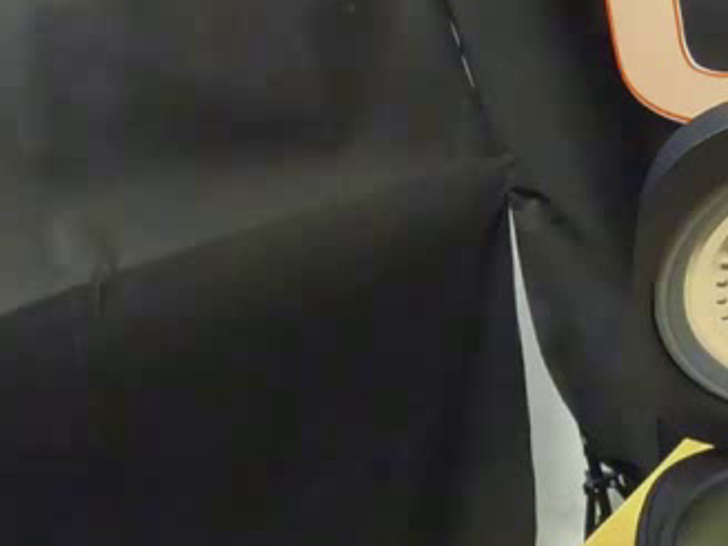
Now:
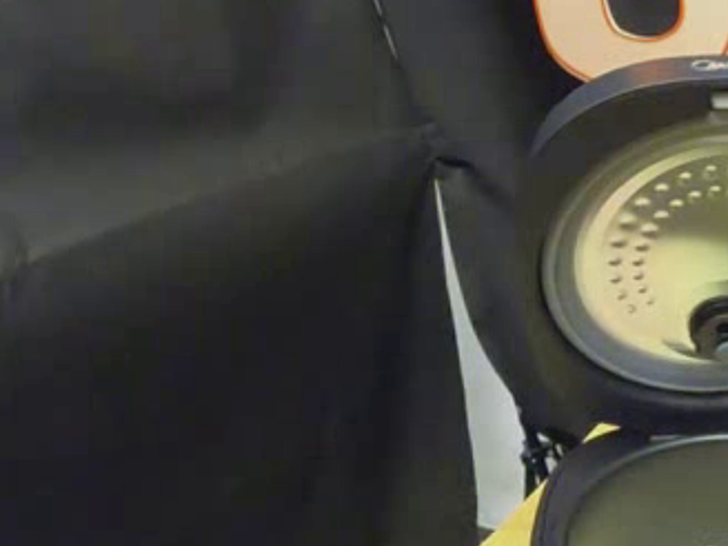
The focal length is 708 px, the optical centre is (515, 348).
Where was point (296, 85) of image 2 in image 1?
[380, 110]
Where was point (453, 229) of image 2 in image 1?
[526, 259]
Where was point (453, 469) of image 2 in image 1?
[515, 497]
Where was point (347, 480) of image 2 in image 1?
[415, 502]
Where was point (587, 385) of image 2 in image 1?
[685, 405]
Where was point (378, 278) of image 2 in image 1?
[454, 303]
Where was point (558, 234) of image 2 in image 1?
[673, 255]
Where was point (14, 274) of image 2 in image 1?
[102, 281]
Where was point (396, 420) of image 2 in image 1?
[465, 444]
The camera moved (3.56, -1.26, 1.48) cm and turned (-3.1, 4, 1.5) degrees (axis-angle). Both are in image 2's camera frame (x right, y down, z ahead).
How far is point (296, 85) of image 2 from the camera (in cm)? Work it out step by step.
In image 1: (380, 110)
Lens distortion: too large to triangulate
Depth by eye ≈ 86.4 cm
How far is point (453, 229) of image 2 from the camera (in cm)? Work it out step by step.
In image 1: (526, 259)
Lens distortion: too large to triangulate
Depth by eye ≈ 115.5 cm
